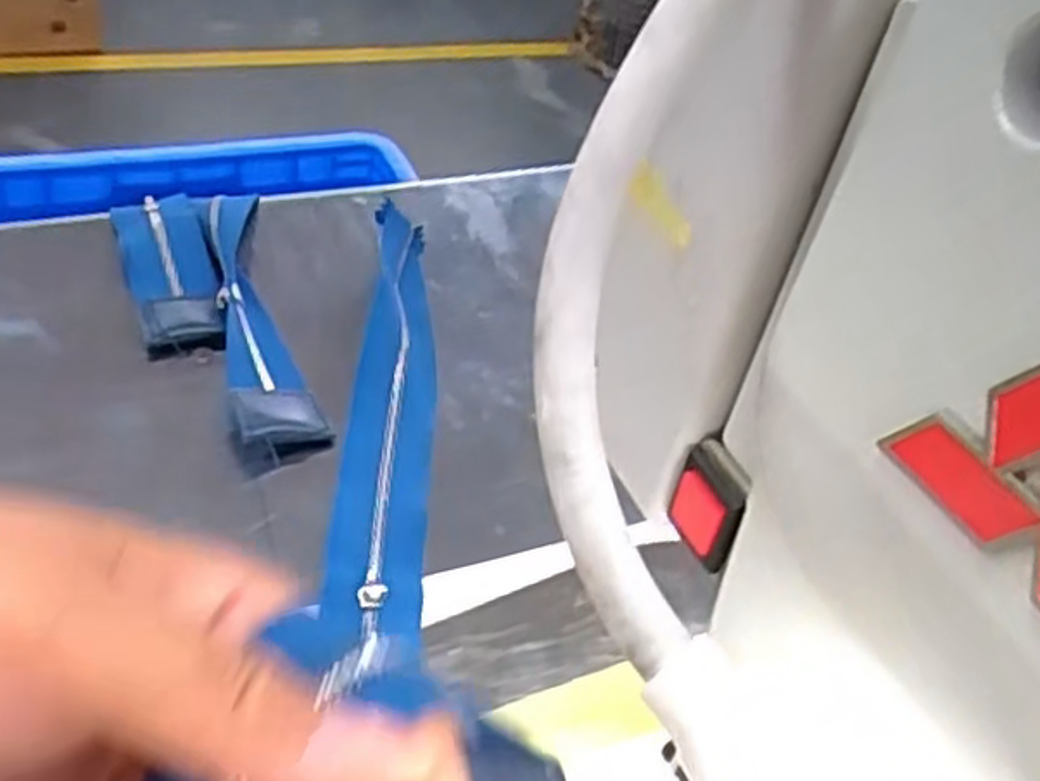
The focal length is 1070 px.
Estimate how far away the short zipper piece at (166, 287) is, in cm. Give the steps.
Opposite edges: (147, 196), (194, 349)
True size: about 6.6 cm
Size in pixels = sqrt((194 - 147)^2 + (349 - 196)^2) = 160 px
Distance from the camera = focal length * true size / size in pixels = 1070 * 6.6 / 160 = 44.1 cm
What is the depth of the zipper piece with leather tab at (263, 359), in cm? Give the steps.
Opposite edges: (210, 198), (293, 459)
True size: about 11.0 cm
Size in pixels = sqrt((293 - 210)^2 + (459 - 198)^2) = 274 px
Distance from the camera = focal length * true size / size in pixels = 1070 * 11.0 / 274 = 43.0 cm
